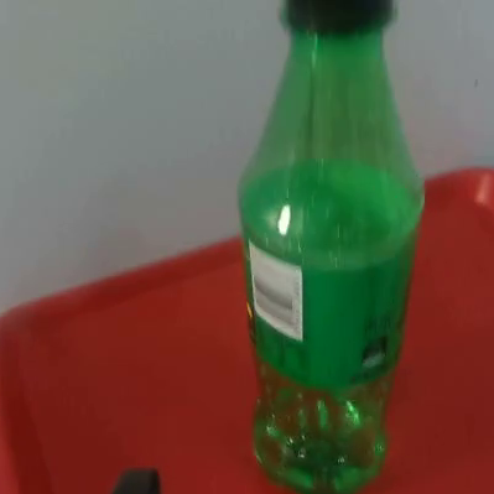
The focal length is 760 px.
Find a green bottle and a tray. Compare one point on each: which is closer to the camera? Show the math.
Green bottle: at (332, 198), depth ≈ 24.1 cm
Tray: at (109, 377), depth ≈ 43.1 cm
Depths: 24.1 < 43.1
Closer: green bottle
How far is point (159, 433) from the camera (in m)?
0.402
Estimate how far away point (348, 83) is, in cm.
21.8
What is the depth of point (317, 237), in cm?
24.5
